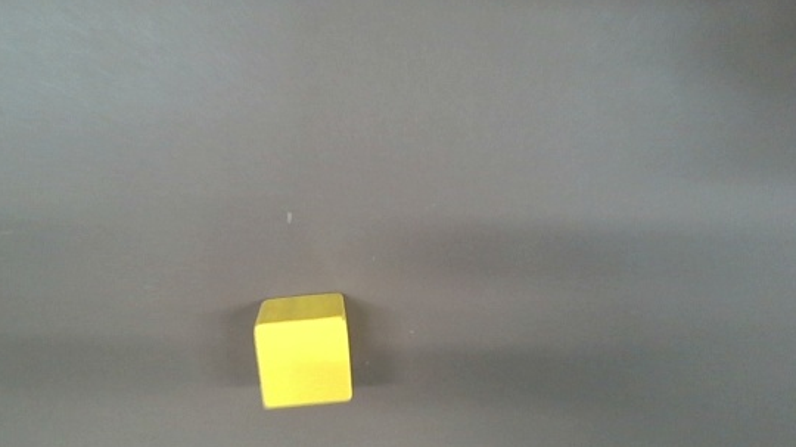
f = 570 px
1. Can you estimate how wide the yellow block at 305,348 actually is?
5.2cm
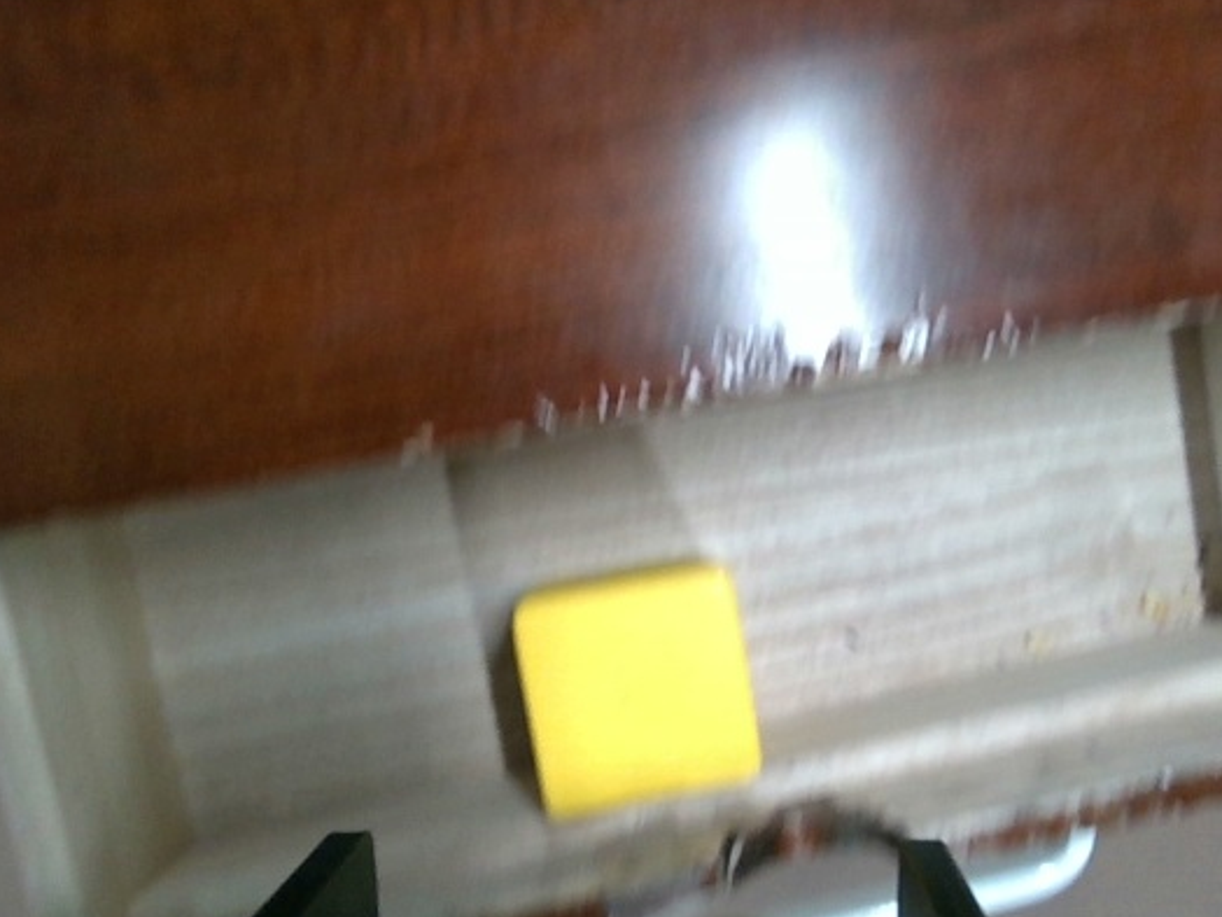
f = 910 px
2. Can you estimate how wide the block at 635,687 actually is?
5.0cm
